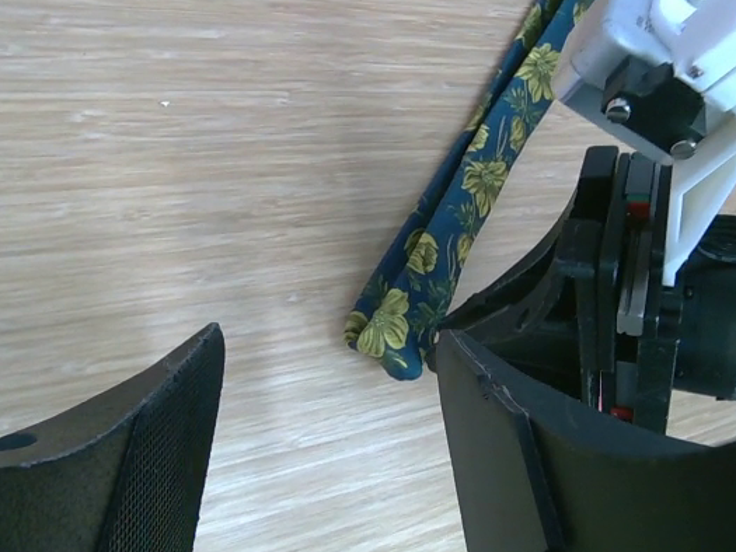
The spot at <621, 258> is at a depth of 17 cm.
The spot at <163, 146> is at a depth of 27 cm.
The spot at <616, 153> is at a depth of 19 cm.
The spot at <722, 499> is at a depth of 5 cm.
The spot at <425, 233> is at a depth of 29 cm.
